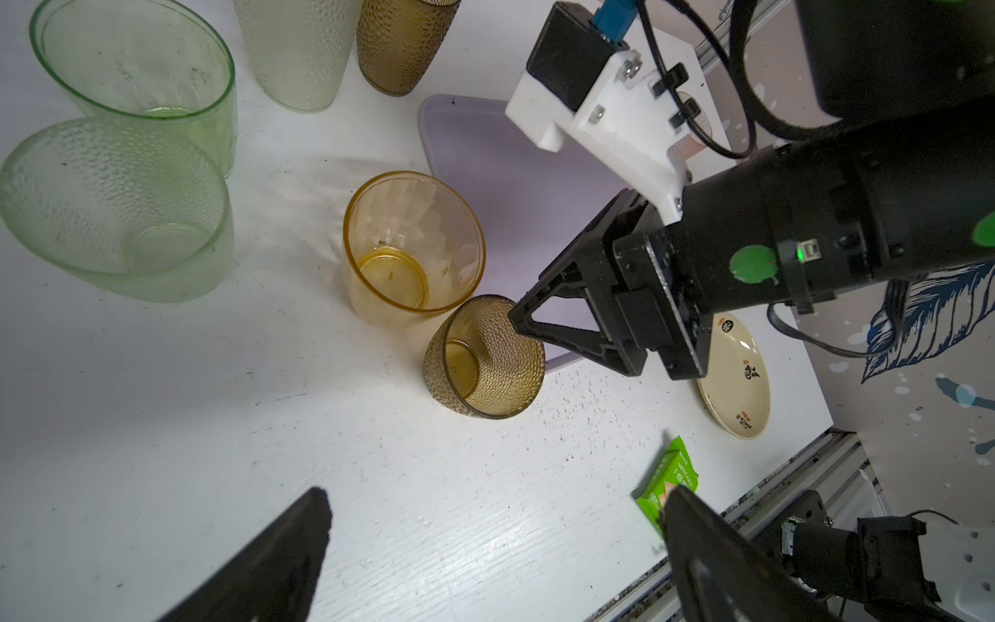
Input: If a conveyor moved the green snack packet located at column 675, row 474 sideways until it reached the gripper, would it carry the green snack packet located at column 675, row 474 left or right in the camera image?
Output: left
Input: Assuming grippers parked at each side edge of the image and the closer one picks things up, will the right gripper pick up the green snack packet located at column 675, row 474?
Output: yes
